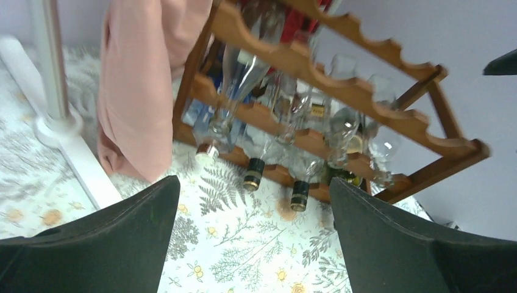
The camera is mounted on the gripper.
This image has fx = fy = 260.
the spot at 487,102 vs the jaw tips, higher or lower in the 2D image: higher
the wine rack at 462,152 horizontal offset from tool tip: right: 29.9 cm
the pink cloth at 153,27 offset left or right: left: 7.3 cm
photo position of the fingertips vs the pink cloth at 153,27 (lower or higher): lower
